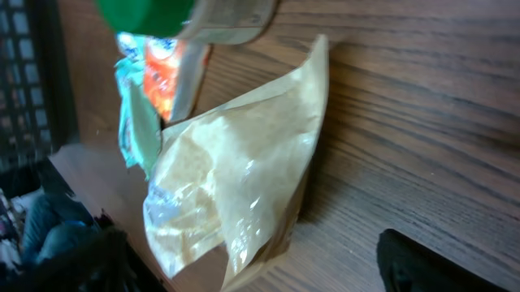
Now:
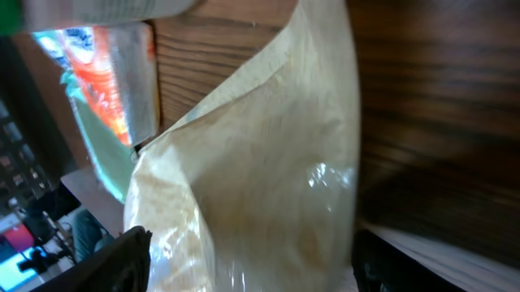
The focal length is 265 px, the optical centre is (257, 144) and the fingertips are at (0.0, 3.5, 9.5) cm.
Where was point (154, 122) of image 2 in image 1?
[188, 109]
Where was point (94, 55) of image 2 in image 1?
[171, 55]
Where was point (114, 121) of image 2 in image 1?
[164, 101]
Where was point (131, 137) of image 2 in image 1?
[171, 115]
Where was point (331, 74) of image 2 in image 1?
[317, 95]
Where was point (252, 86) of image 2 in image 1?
[272, 95]
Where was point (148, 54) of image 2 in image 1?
[202, 63]
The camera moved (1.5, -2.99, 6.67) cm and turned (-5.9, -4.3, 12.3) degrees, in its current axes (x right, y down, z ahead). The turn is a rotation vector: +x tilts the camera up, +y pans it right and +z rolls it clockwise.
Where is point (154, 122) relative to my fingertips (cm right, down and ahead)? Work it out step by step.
In image 1: (188, 109)
Lens distortion: small
With the camera's turn undone = (188, 109) rotated by (5.9, 4.3, -12.3) degrees = (199, 95)
Shift in x = 199 − 154 = 45 px
Pixels from centre = 199 − 257 = -58 px
Depth = (focal length × move right − pixels from centre × move ahead) ÷ shift = (265 × 1.5 − (-58) × 6.67) ÷ 45 = (397.5 − (-386.86)) ÷ 45 = 784.36 ÷ 45 = 17.4 cm
Right of the camera = (x − centre x) × depth ÷ focal length = (154 − 257) × 17.4 ÷ 265 = -6.8 cm
Down from the camera = (y − centre y) × depth ÷ focal length = (122 − 144) × 17.4 ÷ 265 = -1.4 cm
Offset = (right, down, depth) − fingertips = (-6.8, -1.4, 17.4) − (0.0, 3.5, 9.5) = (-6.8, -4.9, 7.9) cm
Is that point where the fingertips would close? no
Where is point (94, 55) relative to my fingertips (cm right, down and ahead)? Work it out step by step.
In image 1: (171, 55)
Lens distortion: small
With the camera's turn undone = (171, 55) rotated by (5.9, 4.3, -12.3) degrees = (170, 45)
Shift in x = 170 − 94 = 76 px
Pixels from centre = 170 − 257 = -87 px
Depth = (focal length × move right − pixels from centre × move ahead) ÷ shift = (265 × 1.5 − (-87) × 6.67) ÷ 76 = (397.5 − (-580.29)) ÷ 76 = 977.79 ÷ 76 = 12.9 cm
Right of the camera = (x − centre x) × depth ÷ focal length = (94 − 257) × 12.9 ÷ 265 = -7.9 cm
Down from the camera = (y − centre y) × depth ÷ focal length = (55 − 144) × 12.9 ÷ 265 = -4.3 cm
Offset = (right, down, depth) − fingertips = (-7.9, -4.3, 12.9) − (0.0, 3.5, 9.5) = (-7.9, -7.8, 3.4) cm
Is that point where the fingertips would close? no
